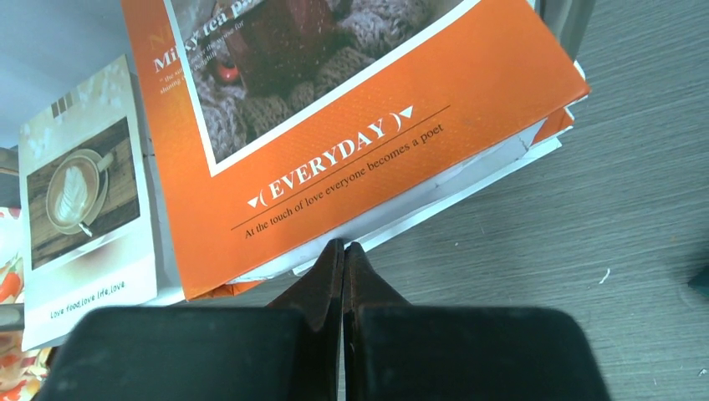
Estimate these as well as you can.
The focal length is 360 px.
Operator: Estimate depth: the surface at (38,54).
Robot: Its depth is about 16.3 in.
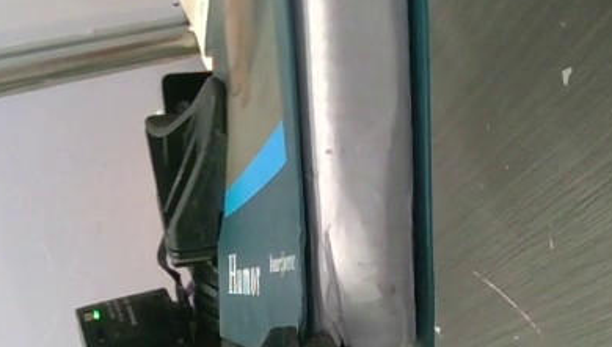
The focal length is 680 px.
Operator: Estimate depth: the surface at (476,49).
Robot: Its depth is about 17.8 in.
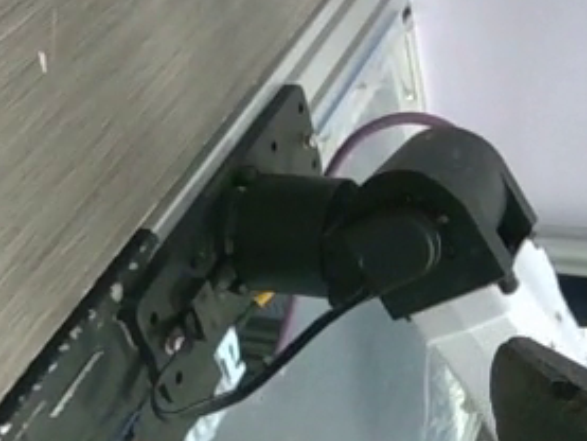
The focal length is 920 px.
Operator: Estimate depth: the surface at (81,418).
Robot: Its depth is about 15.4 in.
